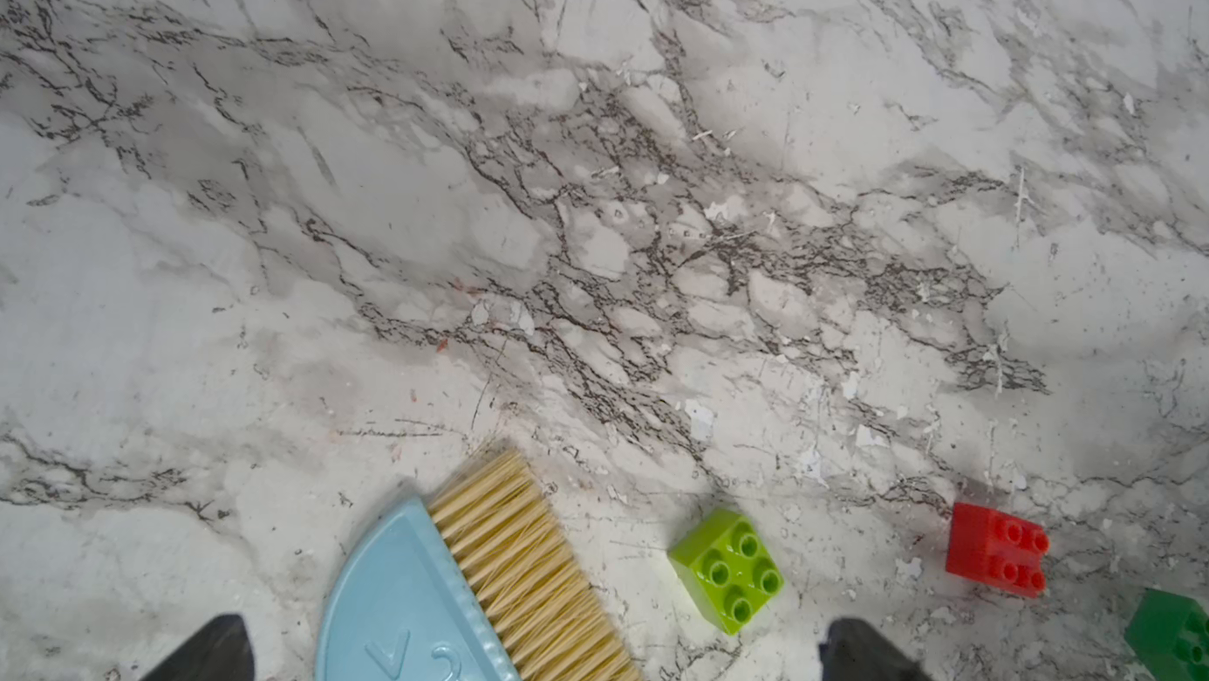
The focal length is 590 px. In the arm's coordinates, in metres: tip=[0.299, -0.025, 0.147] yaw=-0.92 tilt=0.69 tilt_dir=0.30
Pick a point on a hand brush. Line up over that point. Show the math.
Hand brush: pixel (439, 679)
Spot straight below the gripper: (437, 514)
Offset right in the picture ≈ 0.002 m
Offset up in the picture ≈ -0.055 m
Picture right, in the arm's axes = (cos(yaw), sin(yaw)) = (cos(-0.92), sin(-0.92)) = (0.606, -0.796)
Picture up, in the arm's axes = (-sin(yaw), cos(yaw)) = (0.796, 0.606)
Move = offset right × picture right + offset up × picture up = 0.002 × (0.606, -0.796) + (-0.055) × (0.796, 0.606) = (-0.043, -0.035) m
Target = tip + move = (0.299, -0.025) + (-0.043, -0.035) = (0.256, -0.060) m
Length of the move = √((-0.043)² + (-0.035)²) = 0.055 m
Lined up to begin with (within 0.02 m)? 0.055 ≥ 0.02, so no
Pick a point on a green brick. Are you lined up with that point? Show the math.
Green brick: pixel (1179, 639)
Spot straight below the gripper: (437, 514)
Offset right in the picture ≈ 0.363 m
Offset up in the picture ≈ -0.069 m
Picture right, in the arm's axes = (cos(yaw), sin(yaw)) = (cos(-0.92), sin(-0.92)) = (0.606, -0.796)
Picture up, in the arm's axes = (-sin(yaw), cos(yaw)) = (0.796, 0.606)
Move = offset right × picture right + offset up × picture up = 0.363 × (0.606, -0.796) + (-0.069) × (0.796, 0.606) = (0.165, -0.331) m
Target = tip + move = (0.299, -0.025) + (0.165, -0.331) = (0.464, -0.356) m
Length of the move = √(0.165² + (-0.331)²) = 0.370 m
Lined up (within 0.02 m)? 0.370 ≥ 0.02, so no
